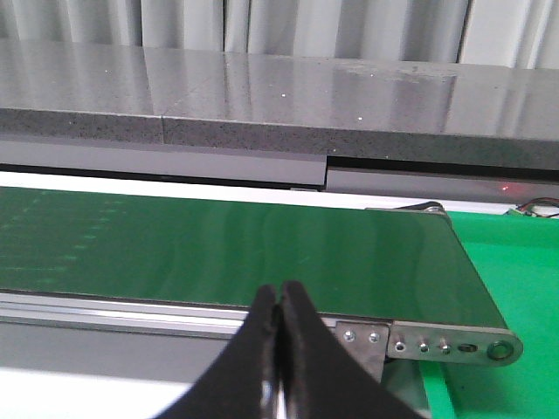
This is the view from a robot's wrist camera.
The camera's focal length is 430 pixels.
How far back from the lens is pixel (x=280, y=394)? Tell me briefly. The camera is separated from pixel (x=280, y=394) by 3.8 in.
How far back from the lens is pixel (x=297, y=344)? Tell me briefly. The camera is separated from pixel (x=297, y=344) by 3.3 in.
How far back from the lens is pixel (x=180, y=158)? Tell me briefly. The camera is separated from pixel (x=180, y=158) by 23.5 in.
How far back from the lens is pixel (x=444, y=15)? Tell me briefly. The camera is separated from pixel (x=444, y=15) by 41.4 in.
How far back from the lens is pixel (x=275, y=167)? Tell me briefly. The camera is separated from pixel (x=275, y=167) by 23.3 in.
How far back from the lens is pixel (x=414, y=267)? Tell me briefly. The camera is separated from pixel (x=414, y=267) by 12.8 in.
